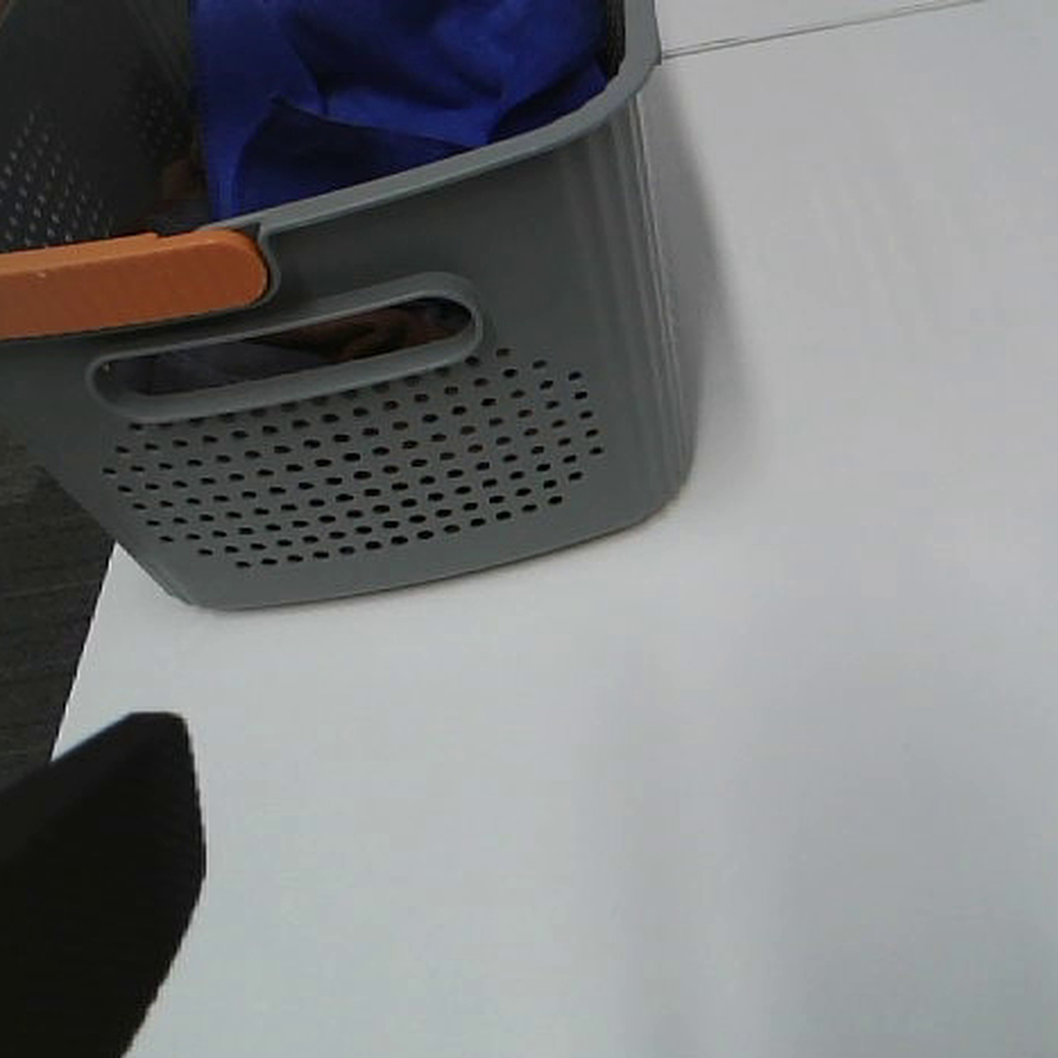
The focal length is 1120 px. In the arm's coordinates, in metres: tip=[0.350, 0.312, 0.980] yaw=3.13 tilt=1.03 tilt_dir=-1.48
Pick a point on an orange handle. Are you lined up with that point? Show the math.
Orange handle: pixel (80, 282)
Spot straight below the gripper: below the picture
Offset right in the picture ≈ -0.165 m
Offset up in the picture ≈ 0.185 m
Picture right, in the arm's axes = (cos(yaw), sin(yaw)) = (cos(3.13), sin(3.13)) = (-1.000, 0.012)
Picture up, in the arm's axes = (-sin(yaw), cos(yaw)) = (-0.012, -1.000)
Move = offset right × picture right + offset up × picture up = -0.165 × (-1.000, 0.012) + 0.185 × (-0.012, -1.000) = (0.163, -0.187) m
New position = tip + move = (0.350, 0.312) + (0.163, -0.187) = (0.513, 0.125) m
Distance to move = √(0.163² + (-0.187)²) = 0.248 m
Lined up (within 0.02 m)? 0.248 ≥ 0.02, so no
